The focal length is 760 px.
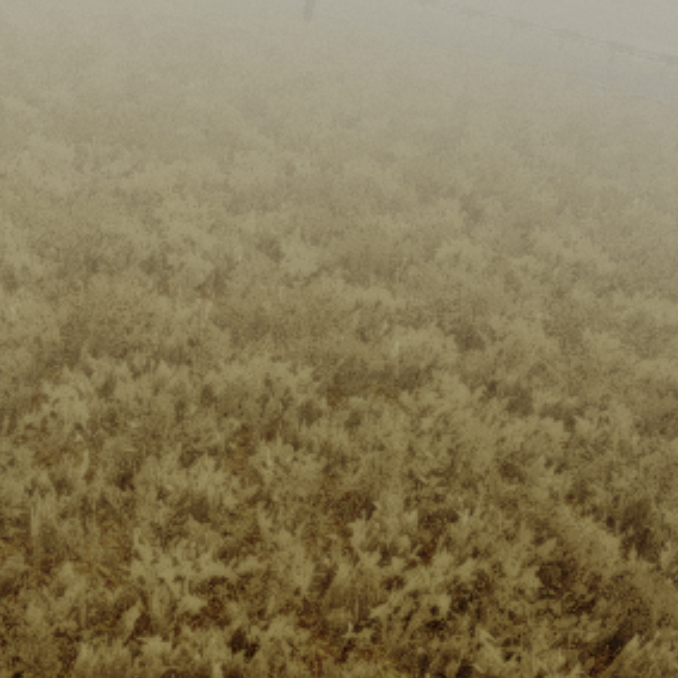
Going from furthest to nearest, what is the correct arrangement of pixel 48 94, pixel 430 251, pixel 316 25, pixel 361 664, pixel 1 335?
pixel 316 25
pixel 48 94
pixel 430 251
pixel 1 335
pixel 361 664

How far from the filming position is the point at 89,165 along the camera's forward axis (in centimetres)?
899

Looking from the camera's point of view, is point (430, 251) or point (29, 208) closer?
point (29, 208)

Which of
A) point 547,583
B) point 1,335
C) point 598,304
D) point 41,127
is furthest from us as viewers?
point 41,127

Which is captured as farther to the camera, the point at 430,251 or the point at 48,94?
the point at 48,94

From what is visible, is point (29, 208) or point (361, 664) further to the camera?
point (29, 208)

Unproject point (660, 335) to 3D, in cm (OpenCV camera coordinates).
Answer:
(313, -3, 793)

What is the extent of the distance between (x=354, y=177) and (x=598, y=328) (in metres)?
3.84

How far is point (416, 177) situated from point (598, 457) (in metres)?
5.97

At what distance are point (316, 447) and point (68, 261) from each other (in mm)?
3035

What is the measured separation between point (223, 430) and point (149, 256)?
273 cm

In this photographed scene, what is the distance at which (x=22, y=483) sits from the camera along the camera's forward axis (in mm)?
3797

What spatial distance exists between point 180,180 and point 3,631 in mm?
5727

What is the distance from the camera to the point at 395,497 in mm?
4604

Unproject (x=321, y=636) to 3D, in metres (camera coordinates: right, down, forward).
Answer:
(-0.11, 1.59, 4.06)

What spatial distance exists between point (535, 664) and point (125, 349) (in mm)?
3608

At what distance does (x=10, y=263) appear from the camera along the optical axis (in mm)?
6018

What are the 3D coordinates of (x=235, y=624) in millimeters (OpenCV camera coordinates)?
(-532, 1428, 3763)

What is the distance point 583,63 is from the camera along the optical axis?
2865cm

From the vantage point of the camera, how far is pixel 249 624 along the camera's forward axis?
3821 mm

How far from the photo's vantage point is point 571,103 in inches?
768

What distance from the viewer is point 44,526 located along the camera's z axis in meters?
3.97

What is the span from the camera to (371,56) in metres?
19.8
